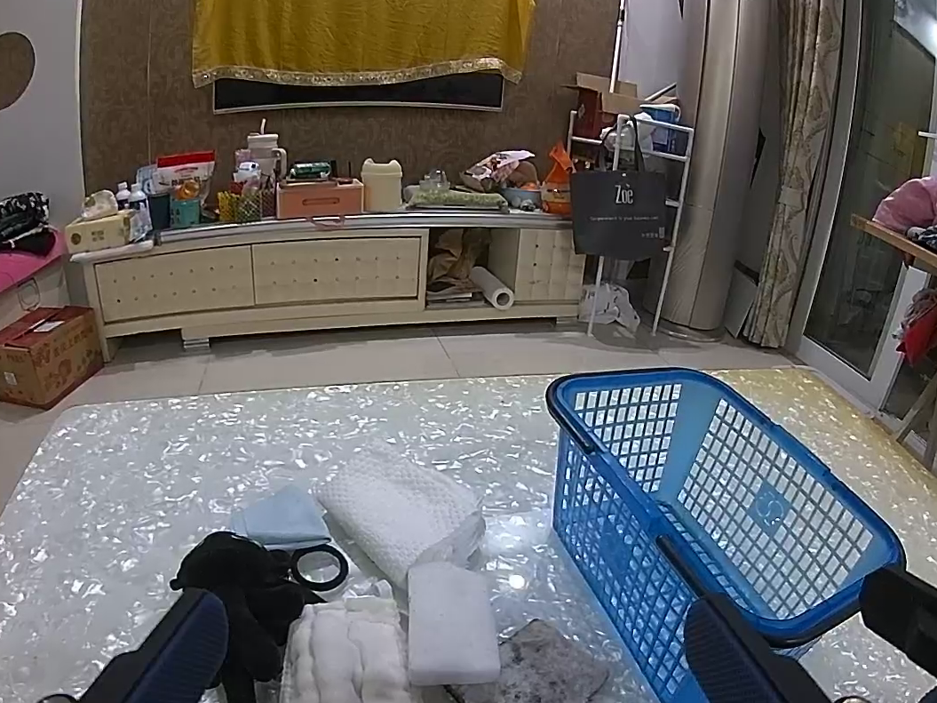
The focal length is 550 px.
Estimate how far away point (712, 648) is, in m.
0.093
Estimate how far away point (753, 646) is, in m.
0.082
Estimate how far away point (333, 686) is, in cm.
29.5
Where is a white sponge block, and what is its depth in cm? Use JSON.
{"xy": [450, 623], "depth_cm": 34.1}
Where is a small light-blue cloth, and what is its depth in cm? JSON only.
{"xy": [281, 521], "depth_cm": 43.0}
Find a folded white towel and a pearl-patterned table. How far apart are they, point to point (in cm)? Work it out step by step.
Folded white towel: at (400, 515), depth: about 41.9 cm
Pearl-patterned table: at (107, 479), depth: about 47.0 cm
Offset in the image plane: about 30.8 cm
Depth offset = 47.0 - 41.9 = 5.1 cm
Straight-line distance = sqrt(offset in the image plane^2 + depth offset^2) = sqrt(30.8^2 + 5.1^2) = 31.2 cm
